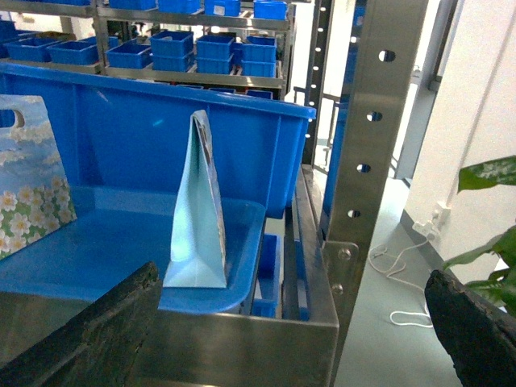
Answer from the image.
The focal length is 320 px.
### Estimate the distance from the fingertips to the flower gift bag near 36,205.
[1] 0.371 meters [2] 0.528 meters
1

